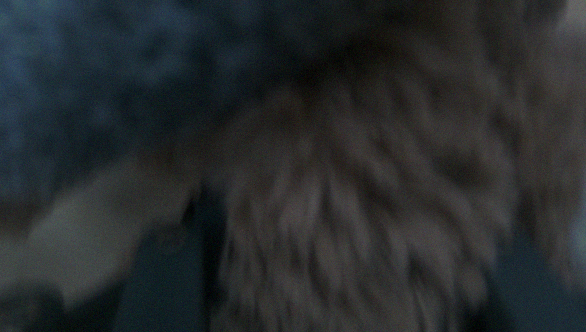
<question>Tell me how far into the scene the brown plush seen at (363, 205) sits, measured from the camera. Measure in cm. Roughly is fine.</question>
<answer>7</answer>
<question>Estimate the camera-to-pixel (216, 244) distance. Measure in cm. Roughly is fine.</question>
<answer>7</answer>
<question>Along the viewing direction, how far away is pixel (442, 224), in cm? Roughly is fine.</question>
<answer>7</answer>
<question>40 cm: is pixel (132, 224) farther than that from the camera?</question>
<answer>No</answer>
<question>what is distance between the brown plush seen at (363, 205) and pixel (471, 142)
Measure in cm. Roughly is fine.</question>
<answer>2</answer>
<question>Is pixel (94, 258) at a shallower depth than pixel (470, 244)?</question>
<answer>No</answer>
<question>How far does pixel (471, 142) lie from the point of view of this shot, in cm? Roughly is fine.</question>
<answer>7</answer>
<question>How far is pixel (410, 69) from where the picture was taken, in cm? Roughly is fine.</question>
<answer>7</answer>
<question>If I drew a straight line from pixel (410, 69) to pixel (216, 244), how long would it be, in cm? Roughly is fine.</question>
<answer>5</answer>
